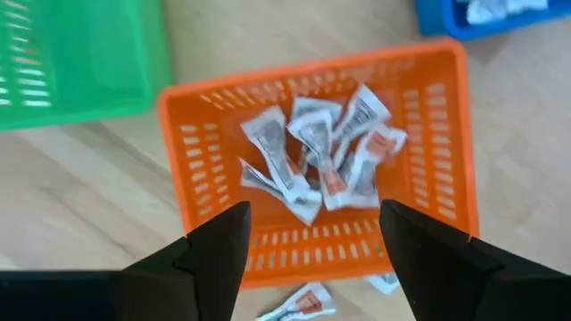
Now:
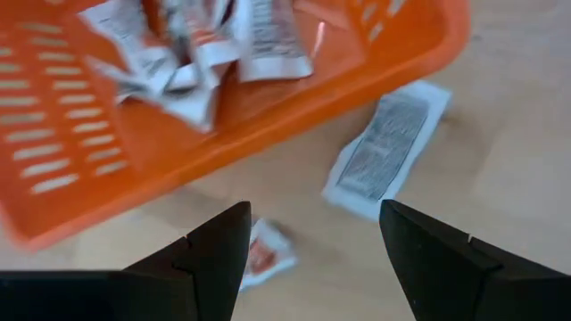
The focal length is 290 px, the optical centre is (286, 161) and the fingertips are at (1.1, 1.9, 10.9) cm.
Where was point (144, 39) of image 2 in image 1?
[288, 165]
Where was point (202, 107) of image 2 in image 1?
[314, 215]
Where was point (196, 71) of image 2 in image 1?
[318, 196]
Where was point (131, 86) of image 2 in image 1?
[263, 182]
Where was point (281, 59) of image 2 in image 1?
[365, 197]
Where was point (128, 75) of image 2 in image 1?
[267, 178]
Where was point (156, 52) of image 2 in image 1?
[298, 178]
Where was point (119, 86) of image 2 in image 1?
[248, 174]
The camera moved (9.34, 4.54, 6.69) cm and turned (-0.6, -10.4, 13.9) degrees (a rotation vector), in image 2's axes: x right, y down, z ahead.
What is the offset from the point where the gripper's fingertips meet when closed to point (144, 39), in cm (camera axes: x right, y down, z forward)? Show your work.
In image 1: (288, 165)
Lens distortion: small
With the camera's turn undone = (288, 165) rotated by (0.6, 10.4, -13.9) degrees = (341, 155)
Disparity in x = 341 - 144 = 197 px
Pixels from centre = 341 - 286 = 55 px
Depth = (focal length * move right - pixels from centre * move ahead) / disparity = (290 * 9.34 - 55 * 6.69) / 197 = (2708.6 - 367.95) / 197 = 2340.65 / 197 = 11.9 cm
Right of the camera = (x - centre x) * depth / focal length = (144 - 286) * 11.9 / 290 = -5.8 cm
Down from the camera = (y - centre y) * depth / focal length = (39 - 161) * 11.9 / 290 = -5.0 cm
Offset = (right, down, depth) - fingertips = (-5.8, -5.0, 11.9) - (1.1, 1.9, 10.9) = (-6.9, -6.9, 1.0) cm
If I closed now, would that point be between the fingertips? no
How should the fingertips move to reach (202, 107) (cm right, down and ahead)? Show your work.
In image 1: (314, 215)
Lens distortion: small
With the camera's turn undone = (314, 215) rotated by (0.6, 10.4, -13.9) degrees = (381, 199)
Disparity in x = 381 - 202 = 179 px
Pixels from centre = 381 - 286 = 95 px
Depth = (focal length * move right - pixels from centre * move ahead) / disparity = (290 * 9.34 - 95 * 6.69) / 179 = (2708.6 - 635.55) / 179 = 2073.05 / 179 = 11.6 cm
Right of the camera = (x - centre x) * depth / focal length = (202 - 286) * 11.6 / 290 = -3.4 cm
Down from the camera = (y - centre y) * depth / focal length = (107 - 161) * 11.6 / 290 = -2.2 cm
Offset = (right, down, depth) - fingertips = (-3.4, -2.2, 11.6) - (1.1, 1.9, 10.9) = (-4.5, -4.1, 0.7) cm
If I closed now, would that point be between the fingertips? no
